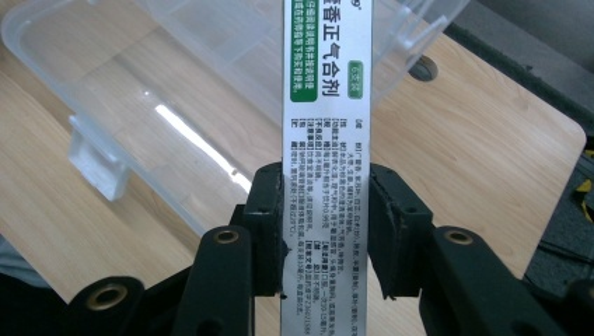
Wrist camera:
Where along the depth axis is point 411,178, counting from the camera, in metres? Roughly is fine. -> approx. 0.39 metres
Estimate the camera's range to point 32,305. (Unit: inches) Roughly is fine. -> approx. 13 inches
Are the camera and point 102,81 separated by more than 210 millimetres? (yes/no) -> yes
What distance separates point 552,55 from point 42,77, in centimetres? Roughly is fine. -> approx. 177 centimetres
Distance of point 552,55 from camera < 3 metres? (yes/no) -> yes
